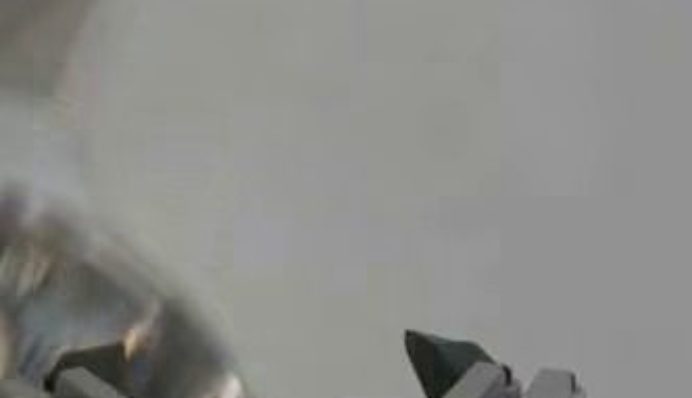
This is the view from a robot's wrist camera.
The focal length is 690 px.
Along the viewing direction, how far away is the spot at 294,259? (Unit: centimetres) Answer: 62.5 centimetres
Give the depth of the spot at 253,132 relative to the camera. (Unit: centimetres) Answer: 67.7 centimetres
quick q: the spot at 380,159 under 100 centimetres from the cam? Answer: Yes
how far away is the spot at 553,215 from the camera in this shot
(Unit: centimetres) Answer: 49.7 centimetres
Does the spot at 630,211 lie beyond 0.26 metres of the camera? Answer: Yes
